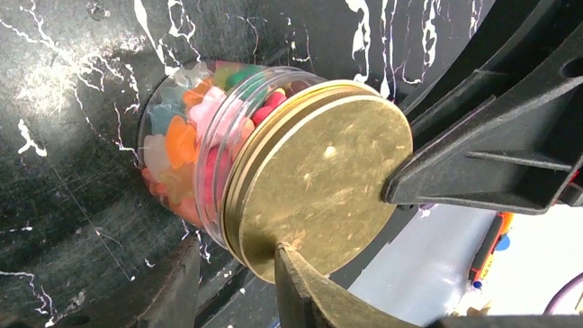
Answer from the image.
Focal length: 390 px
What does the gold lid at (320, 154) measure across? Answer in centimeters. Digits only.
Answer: 7.5
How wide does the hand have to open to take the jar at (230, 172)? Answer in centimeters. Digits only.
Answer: 7.0
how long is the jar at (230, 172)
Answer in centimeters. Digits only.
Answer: 11.5
